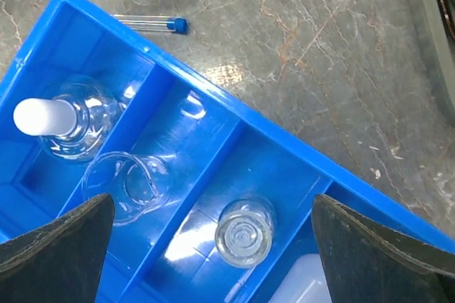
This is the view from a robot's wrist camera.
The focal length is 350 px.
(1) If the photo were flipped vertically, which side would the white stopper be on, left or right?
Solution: left
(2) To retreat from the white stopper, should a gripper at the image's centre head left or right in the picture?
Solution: right
